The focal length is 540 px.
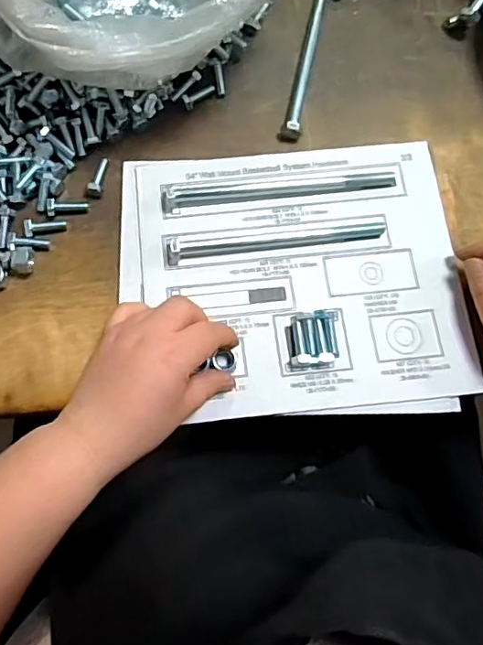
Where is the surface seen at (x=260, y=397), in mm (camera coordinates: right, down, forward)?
(11, 49, 374)

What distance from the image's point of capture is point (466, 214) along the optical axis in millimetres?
423

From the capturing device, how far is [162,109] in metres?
0.412

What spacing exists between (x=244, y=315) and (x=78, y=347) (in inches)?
4.74

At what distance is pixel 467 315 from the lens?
395mm

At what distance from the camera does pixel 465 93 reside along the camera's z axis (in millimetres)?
437

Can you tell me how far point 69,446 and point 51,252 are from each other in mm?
156

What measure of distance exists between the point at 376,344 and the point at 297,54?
0.243 meters

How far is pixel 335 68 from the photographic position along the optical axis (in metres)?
0.436

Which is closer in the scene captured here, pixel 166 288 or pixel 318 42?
pixel 166 288

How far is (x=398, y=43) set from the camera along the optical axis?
44.5 cm

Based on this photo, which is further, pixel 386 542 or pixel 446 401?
pixel 446 401

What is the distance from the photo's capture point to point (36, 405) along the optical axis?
1.211 ft

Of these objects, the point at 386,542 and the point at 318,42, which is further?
the point at 318,42

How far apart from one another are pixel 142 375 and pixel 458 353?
22.0 centimetres

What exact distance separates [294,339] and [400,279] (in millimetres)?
90

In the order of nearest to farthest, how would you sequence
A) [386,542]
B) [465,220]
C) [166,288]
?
[386,542], [166,288], [465,220]

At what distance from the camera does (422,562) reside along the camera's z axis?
0.235 metres

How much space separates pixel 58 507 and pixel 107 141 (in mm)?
263

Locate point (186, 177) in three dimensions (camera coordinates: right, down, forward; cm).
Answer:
(-4.2, -11.0, 39.7)

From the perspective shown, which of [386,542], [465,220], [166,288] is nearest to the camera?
[386,542]

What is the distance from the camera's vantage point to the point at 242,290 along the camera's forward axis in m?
0.386

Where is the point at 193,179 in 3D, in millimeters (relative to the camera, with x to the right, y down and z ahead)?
(-36, -109, 397)
